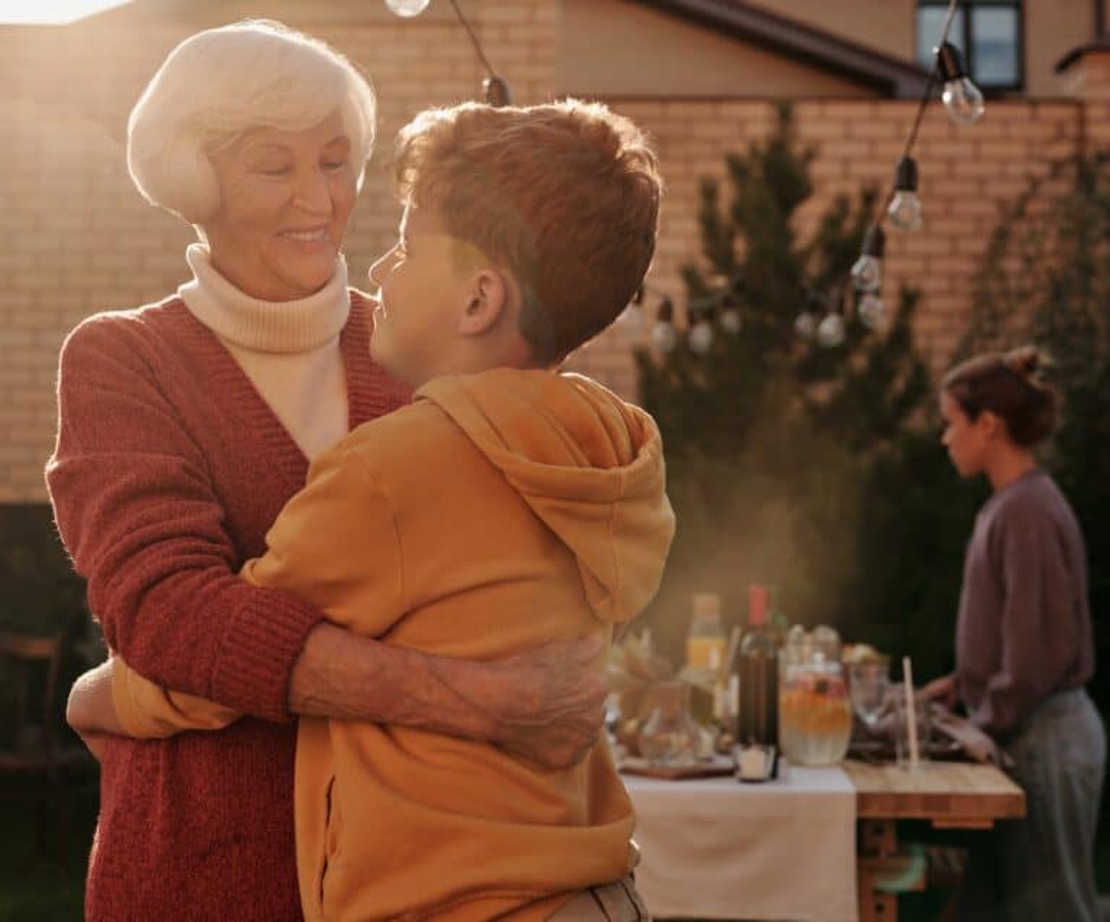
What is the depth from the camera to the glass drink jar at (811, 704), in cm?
449.6
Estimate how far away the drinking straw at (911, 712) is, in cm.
449.2
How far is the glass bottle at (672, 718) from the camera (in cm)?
432.4
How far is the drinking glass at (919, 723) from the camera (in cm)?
459.4
